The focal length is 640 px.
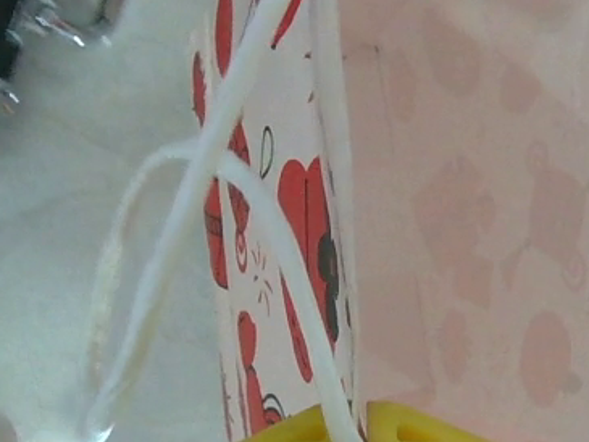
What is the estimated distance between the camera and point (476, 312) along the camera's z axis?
12.60 inches

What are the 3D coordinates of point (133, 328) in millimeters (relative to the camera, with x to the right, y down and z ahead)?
(-89, 60, 365)

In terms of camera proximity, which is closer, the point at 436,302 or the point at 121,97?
the point at 436,302

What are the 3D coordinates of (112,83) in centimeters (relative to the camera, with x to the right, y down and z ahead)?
(-9.9, -7.5, 35.4)

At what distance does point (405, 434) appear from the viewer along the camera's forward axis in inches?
3.17

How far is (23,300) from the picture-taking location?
0.358 meters

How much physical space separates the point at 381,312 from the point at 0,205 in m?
0.210

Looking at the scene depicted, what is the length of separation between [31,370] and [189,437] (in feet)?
0.310

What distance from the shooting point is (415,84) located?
1.061ft

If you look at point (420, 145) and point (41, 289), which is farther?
point (41, 289)

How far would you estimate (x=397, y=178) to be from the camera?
12.96 inches

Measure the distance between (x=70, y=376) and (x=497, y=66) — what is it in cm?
28.5

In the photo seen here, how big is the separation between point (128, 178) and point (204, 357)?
0.110 m

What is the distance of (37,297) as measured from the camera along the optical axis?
0.359 meters

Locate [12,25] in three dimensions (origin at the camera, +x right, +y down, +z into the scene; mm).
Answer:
(-133, -93, 310)

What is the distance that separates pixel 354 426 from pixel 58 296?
0.318 metres

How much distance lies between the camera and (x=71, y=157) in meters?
0.355

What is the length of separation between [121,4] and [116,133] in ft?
0.230

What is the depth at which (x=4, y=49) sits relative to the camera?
1.028 ft

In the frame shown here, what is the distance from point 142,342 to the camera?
1.201 ft

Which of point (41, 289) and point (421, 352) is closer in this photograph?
point (421, 352)
